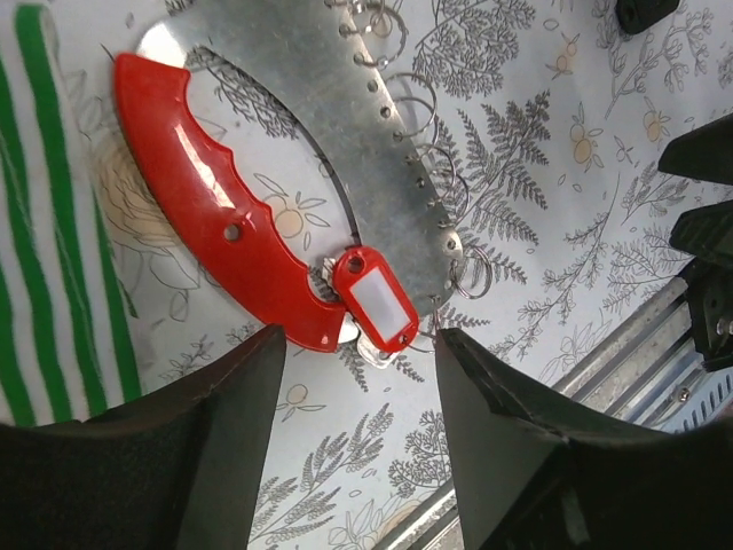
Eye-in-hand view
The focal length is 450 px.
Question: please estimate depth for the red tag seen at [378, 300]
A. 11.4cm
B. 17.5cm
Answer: B

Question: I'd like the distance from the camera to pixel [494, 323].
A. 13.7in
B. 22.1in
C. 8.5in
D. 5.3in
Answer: C

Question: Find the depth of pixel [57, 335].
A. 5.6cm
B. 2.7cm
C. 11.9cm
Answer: C

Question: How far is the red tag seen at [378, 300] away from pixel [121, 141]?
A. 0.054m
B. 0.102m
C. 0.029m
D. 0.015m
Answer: B

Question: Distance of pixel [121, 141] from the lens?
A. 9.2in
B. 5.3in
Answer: B

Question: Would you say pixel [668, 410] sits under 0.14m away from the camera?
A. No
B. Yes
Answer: A

